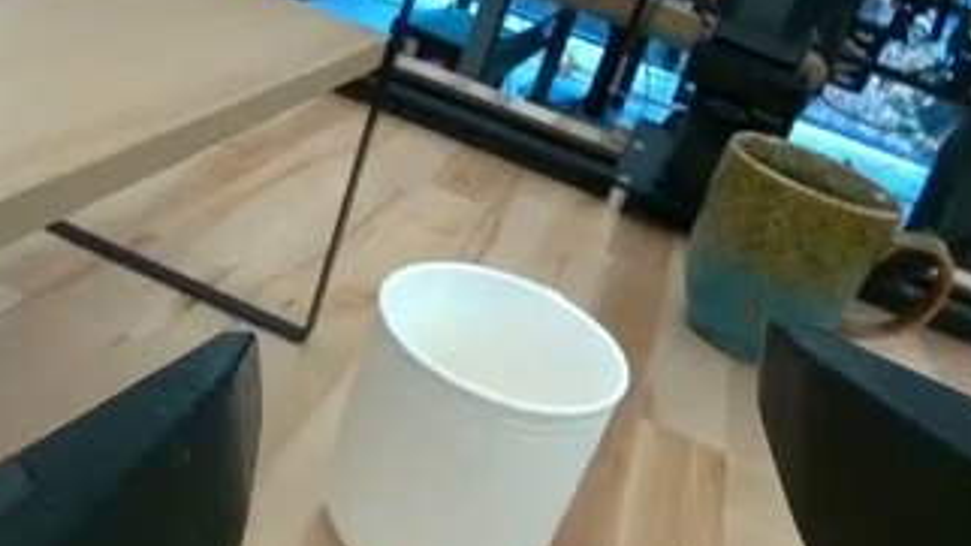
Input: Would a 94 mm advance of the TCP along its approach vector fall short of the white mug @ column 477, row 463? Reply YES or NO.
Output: YES
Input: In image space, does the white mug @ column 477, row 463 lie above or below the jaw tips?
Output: below
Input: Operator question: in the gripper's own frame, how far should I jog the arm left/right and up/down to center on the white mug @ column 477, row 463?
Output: right by 8 mm, then down by 121 mm
